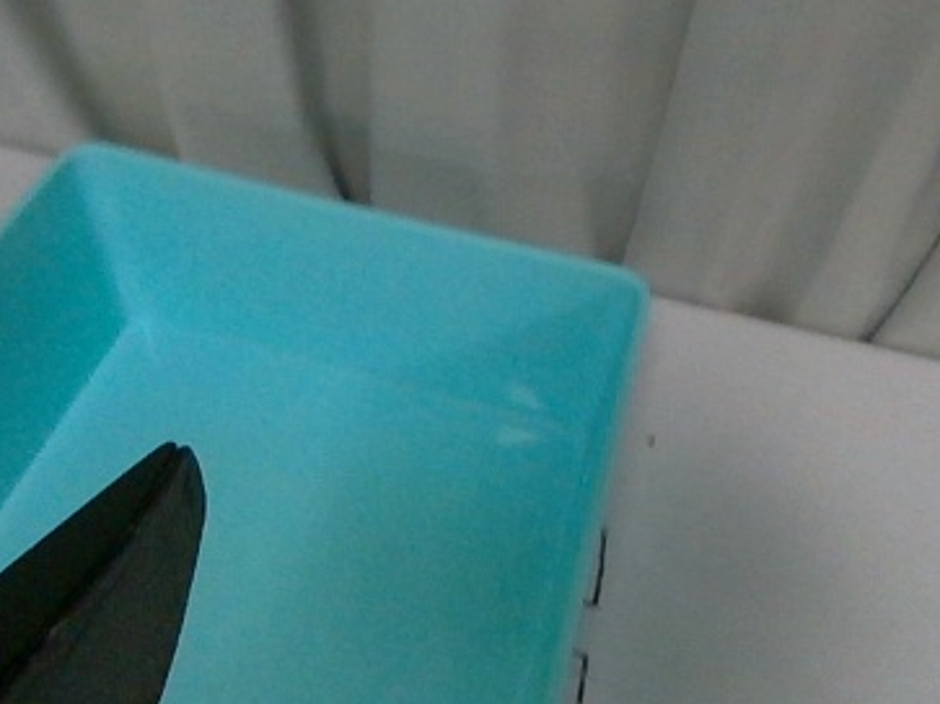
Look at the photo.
The bin near x=330, y=480 sits 43.5 cm from the camera.
Relative to the jaws, the side-to-side position of the bin near x=330, y=480 is 8.4 cm left.
In the gripper's camera frame, the direction toward the bin near x=330, y=480 is down.
